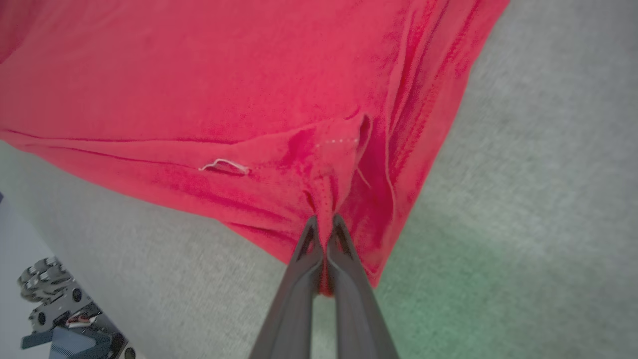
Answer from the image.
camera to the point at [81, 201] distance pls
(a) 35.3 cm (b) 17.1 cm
(b) 17.1 cm
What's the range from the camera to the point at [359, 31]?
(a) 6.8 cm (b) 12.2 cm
(b) 12.2 cm
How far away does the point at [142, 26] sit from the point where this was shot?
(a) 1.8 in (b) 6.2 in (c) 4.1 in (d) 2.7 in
(b) 6.2 in
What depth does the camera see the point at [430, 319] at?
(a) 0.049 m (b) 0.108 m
(b) 0.108 m
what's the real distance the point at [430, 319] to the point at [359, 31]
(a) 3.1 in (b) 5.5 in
(b) 5.5 in
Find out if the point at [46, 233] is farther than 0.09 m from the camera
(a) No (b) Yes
(b) Yes
